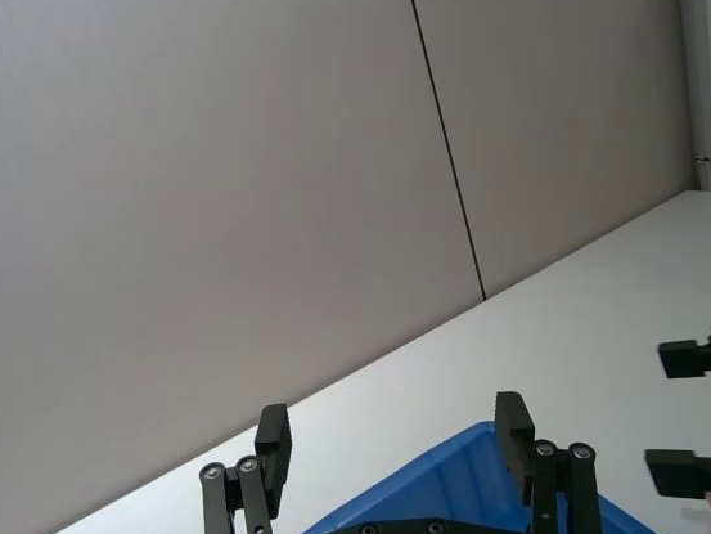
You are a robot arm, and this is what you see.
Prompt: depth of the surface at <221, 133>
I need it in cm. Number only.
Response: 49.0

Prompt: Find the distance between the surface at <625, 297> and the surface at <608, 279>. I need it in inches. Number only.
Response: 2.0

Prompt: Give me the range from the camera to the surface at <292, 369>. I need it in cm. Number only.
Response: 57.0

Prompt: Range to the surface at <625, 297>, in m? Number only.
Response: 0.571

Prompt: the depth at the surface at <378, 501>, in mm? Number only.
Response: 316

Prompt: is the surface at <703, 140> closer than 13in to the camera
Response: No.

